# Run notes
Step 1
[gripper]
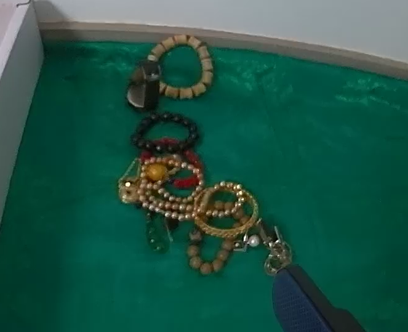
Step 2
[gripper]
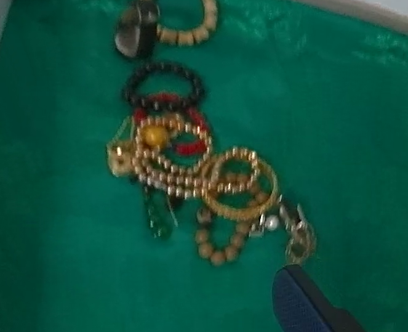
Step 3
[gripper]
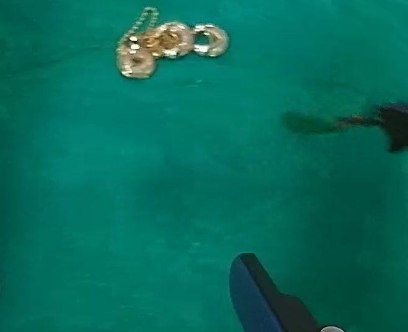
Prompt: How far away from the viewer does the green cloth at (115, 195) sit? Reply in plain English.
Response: 20 cm, roughly.

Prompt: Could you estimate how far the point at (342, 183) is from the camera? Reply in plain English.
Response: About 26 cm.

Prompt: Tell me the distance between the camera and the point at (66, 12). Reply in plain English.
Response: It's 22 cm away.

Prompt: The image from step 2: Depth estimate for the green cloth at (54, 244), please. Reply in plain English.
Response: 27 cm, roughly.

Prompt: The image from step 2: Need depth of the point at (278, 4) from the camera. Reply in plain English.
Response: Roughly 41 cm from the viewpoint.

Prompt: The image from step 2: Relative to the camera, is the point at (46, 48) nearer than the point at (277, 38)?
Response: yes

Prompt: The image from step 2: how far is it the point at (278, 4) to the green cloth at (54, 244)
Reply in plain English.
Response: They're about 35 cm apart.

